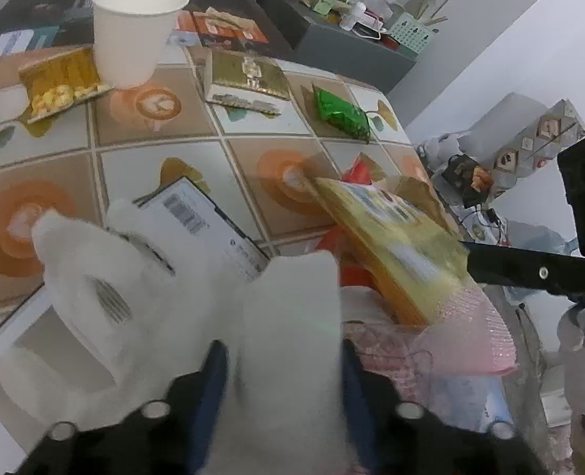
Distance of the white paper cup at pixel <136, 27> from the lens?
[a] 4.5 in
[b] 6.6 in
b
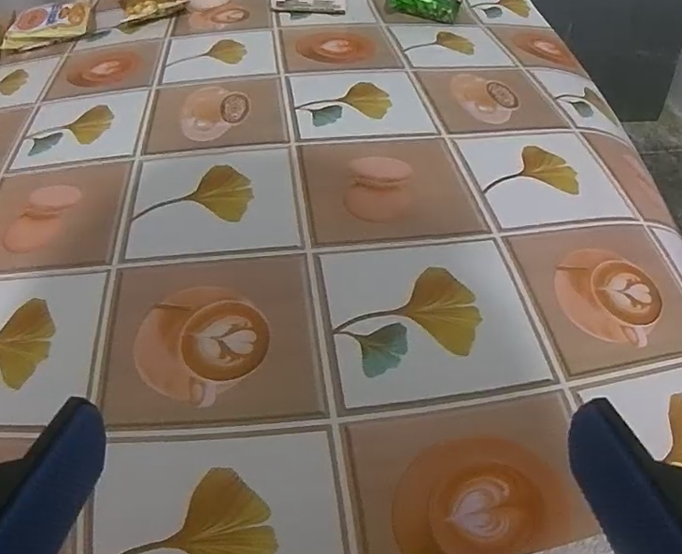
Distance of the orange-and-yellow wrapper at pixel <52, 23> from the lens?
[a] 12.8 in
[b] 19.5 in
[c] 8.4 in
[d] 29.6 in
b
